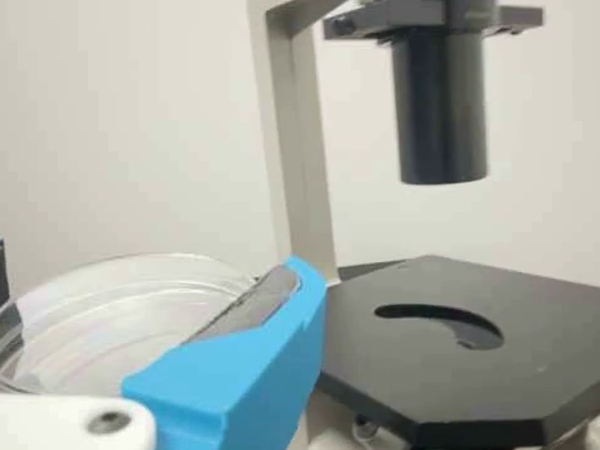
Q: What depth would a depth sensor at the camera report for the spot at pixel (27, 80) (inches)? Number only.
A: 39.6
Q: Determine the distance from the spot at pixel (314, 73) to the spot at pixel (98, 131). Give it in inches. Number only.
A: 29.4
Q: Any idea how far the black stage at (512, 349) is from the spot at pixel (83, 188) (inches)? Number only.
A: 37.9
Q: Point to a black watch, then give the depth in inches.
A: No black watch in view
